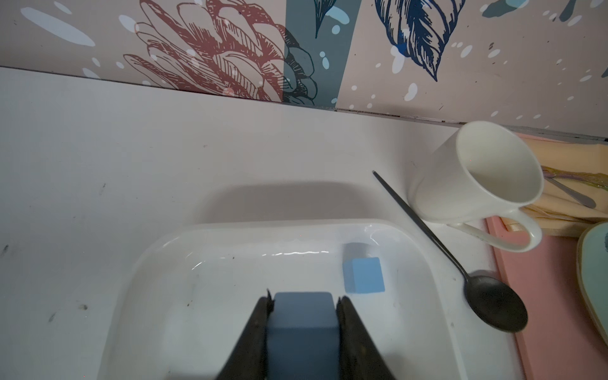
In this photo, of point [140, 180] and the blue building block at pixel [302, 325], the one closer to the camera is the blue building block at pixel [302, 325].
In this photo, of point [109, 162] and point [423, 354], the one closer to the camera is point [423, 354].
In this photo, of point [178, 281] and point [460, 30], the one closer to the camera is point [178, 281].
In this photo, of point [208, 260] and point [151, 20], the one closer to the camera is point [208, 260].
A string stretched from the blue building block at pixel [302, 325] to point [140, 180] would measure 26 cm.
